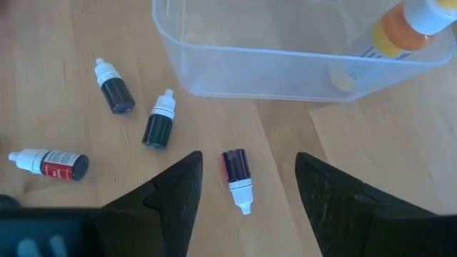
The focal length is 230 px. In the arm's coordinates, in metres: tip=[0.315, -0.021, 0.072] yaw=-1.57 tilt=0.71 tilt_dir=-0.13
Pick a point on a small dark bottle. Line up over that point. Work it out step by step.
Small dark bottle: pixel (237, 177)
Where the gripper would land: (231, 184)
Gap right in the picture ≈ 0.005 m
Gap up in the picture ≈ 0.005 m
Picture right, in the arm's axes = (cos(yaw), sin(yaw)) = (cos(-1.57), sin(-1.57)) = (0.001, -1.000)
Picture up, in the arm's axes = (-sin(yaw), cos(yaw)) = (1.000, 0.001)
Move = gap right × picture right + gap up × picture up = 0.005 × (0.001, -1.000) + 0.005 × (1.000, 0.001) = (0.005, -0.005) m
Goal = tip + move = (0.315, -0.021) + (0.005, -0.005) = (0.320, -0.026) m
Length of the move = √(0.005² + (-0.005)²) = 0.007 m
Lined up before moving (within 0.02 m)? 0.007 < 0.02, so yes
